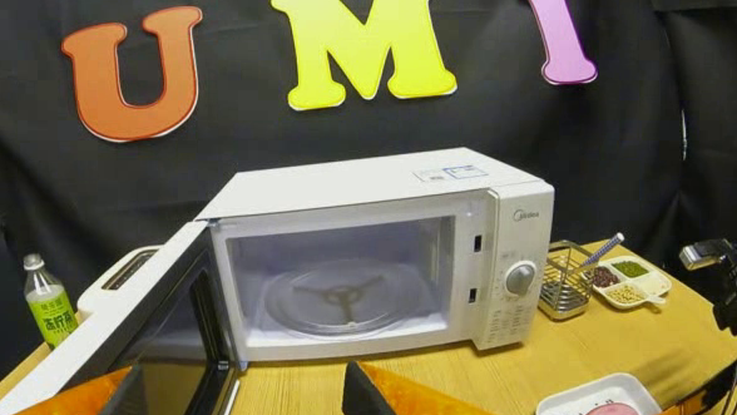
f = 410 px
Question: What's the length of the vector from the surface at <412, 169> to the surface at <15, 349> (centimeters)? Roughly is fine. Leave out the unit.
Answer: 94

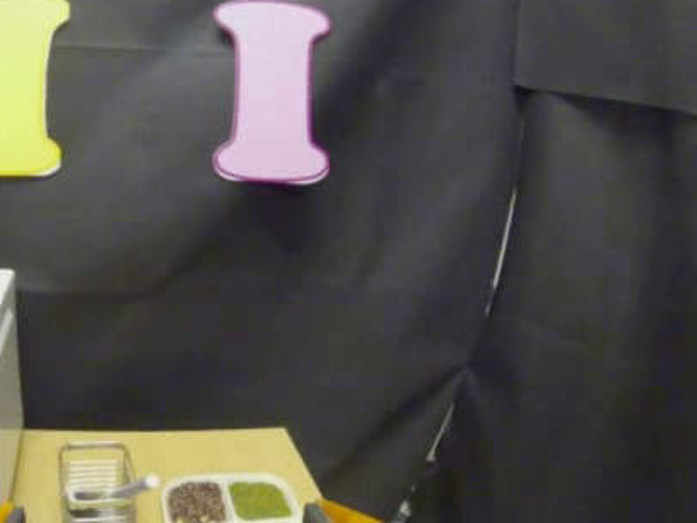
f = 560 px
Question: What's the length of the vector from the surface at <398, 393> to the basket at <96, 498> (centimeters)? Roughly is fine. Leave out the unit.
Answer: 61

